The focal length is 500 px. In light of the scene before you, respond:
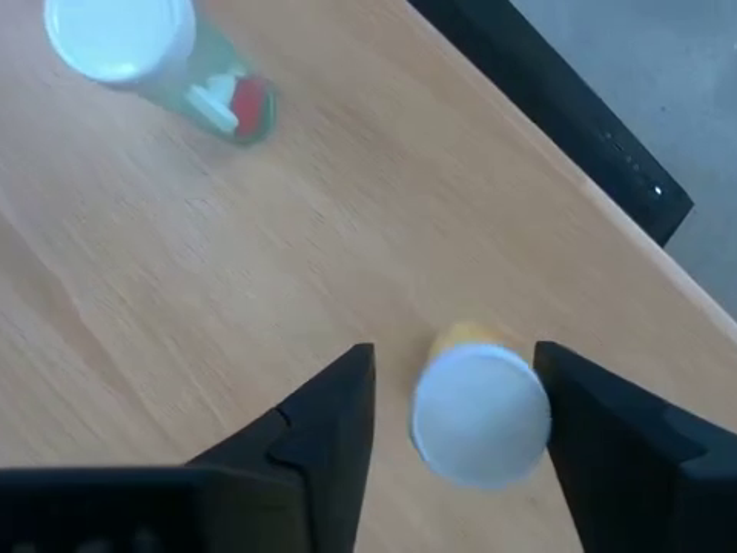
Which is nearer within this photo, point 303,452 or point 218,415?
point 303,452

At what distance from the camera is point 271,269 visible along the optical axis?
15.7 cm

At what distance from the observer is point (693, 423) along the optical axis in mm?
64

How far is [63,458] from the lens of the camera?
168 millimetres

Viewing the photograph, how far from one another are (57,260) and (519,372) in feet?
0.491

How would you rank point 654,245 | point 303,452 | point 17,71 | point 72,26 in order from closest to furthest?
1. point 303,452
2. point 72,26
3. point 654,245
4. point 17,71

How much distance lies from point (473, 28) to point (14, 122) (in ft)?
1.856

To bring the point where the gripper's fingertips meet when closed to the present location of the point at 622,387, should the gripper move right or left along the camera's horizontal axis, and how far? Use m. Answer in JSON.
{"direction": "right", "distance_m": 0.020}

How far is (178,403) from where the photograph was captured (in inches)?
6.42

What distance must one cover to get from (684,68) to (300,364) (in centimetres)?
119.8

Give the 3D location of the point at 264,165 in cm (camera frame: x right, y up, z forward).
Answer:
(-3.1, 3.4, 15.5)

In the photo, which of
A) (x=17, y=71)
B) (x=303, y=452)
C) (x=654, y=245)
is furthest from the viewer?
(x=17, y=71)

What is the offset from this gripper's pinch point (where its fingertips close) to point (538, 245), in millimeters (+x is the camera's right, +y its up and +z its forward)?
(30, 28, 39)

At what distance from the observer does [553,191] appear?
145mm

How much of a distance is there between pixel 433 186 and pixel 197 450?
11.1 cm

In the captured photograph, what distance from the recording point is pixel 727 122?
0.998 meters

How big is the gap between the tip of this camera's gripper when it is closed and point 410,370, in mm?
48

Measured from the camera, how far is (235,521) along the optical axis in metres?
0.043

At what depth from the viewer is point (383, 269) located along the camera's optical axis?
15.3 centimetres

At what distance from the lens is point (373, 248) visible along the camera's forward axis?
152mm

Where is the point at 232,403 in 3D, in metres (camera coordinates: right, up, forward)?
(-0.042, -0.040, 0.161)

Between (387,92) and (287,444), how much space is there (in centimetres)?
11.5

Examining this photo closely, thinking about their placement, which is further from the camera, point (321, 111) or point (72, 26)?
point (321, 111)

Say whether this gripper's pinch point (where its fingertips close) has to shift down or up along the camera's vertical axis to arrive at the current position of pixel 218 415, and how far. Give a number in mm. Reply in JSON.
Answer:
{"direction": "down", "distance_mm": 25}

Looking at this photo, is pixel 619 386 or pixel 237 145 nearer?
pixel 619 386

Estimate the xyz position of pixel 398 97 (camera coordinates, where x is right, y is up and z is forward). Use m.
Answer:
(0.009, 0.054, 0.149)

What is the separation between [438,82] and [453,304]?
2.63 inches
